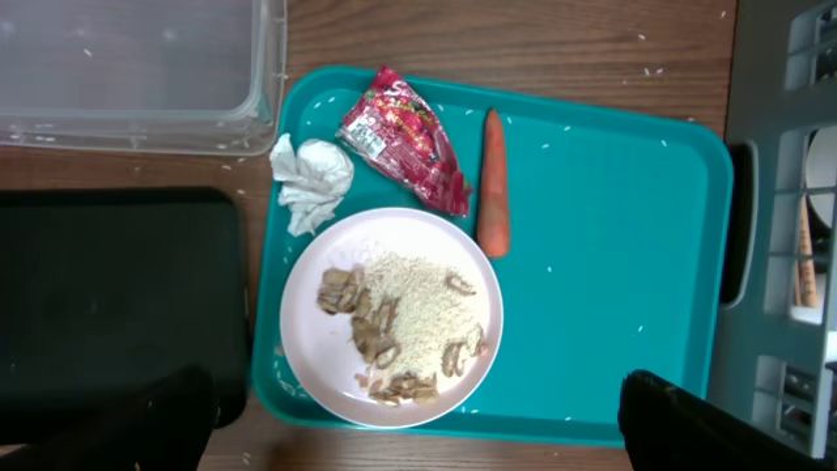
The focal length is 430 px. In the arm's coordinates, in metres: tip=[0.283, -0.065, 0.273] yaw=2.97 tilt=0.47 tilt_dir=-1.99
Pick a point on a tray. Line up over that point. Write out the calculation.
Tray: pixel (620, 175)
Going straight down, the gripper lands at: (378, 274)
Gap right in the picture: about 0.224 m
Gap up in the picture: about 0.091 m
Picture right, in the arm's axes = (cos(yaw), sin(yaw)) = (cos(2.97), sin(2.97)) = (-0.985, 0.171)
Picture up, in the arm's axes = (-sin(yaw), cos(yaw)) = (-0.171, -0.985)
Move = gap right * picture right + gap up * picture up = 0.224 * (-0.985, 0.171) + 0.091 * (-0.171, -0.985) = (-0.236, -0.051) m
Target = tip + move = (0.283, -0.065) + (-0.236, -0.051) = (0.047, -0.116) m
Distance to move = sqrt((-0.236)^2 + (-0.051)^2) = 0.241 m
Already lined up (within 0.02 m)? 0.241 >= 0.02, so no
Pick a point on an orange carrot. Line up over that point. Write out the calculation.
Orange carrot: pixel (492, 221)
Going straight down, the gripper lands at: (378, 274)
Gap right in the picture: about 0.094 m
Gap up in the picture: about 0.046 m
Picture right, in the arm's axes = (cos(yaw), sin(yaw)) = (cos(2.97), sin(2.97)) = (-0.985, 0.171)
Picture up, in the arm's axes = (-sin(yaw), cos(yaw)) = (-0.171, -0.985)
Move = gap right * picture right + gap up * picture up = 0.094 * (-0.985, 0.171) + 0.046 * (-0.171, -0.985) = (-0.100, -0.029) m
Target = tip + move = (0.283, -0.065) + (-0.100, -0.029) = (0.183, -0.094) m
Distance to move = sqrt((-0.100)^2 + (-0.029)^2) = 0.104 m
Already lined up (within 0.02 m)? 0.104 >= 0.02, so no
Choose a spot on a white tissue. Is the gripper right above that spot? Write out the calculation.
White tissue: pixel (315, 172)
Going straight down, the gripper lands at: (378, 274)
Gap right in the picture: about -0.051 m
Gap up in the picture: about 0.082 m
Picture right, in the arm's axes = (cos(yaw), sin(yaw)) = (cos(2.97), sin(2.97)) = (-0.985, 0.171)
Picture up, in the arm's axes = (-sin(yaw), cos(yaw)) = (-0.171, -0.985)
Move = gap right * picture right + gap up * picture up = -0.051 * (-0.985, 0.171) + 0.082 * (-0.171, -0.985) = (0.036, -0.089) m
Target = tip + move = (0.283, -0.065) + (0.036, -0.089) = (0.319, -0.154) m
Distance to move = sqrt(0.036^2 + (-0.089)^2) = 0.096 m
Lined up (within 0.02 m)? 0.096 >= 0.02, so no
